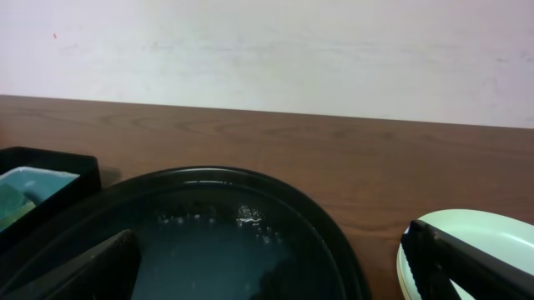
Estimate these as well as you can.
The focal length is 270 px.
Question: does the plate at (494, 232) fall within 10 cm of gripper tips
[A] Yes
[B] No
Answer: B

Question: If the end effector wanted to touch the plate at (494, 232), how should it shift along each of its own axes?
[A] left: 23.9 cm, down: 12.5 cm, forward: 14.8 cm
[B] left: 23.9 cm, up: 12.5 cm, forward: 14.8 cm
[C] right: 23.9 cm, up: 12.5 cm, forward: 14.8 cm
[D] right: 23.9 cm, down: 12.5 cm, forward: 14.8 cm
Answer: D

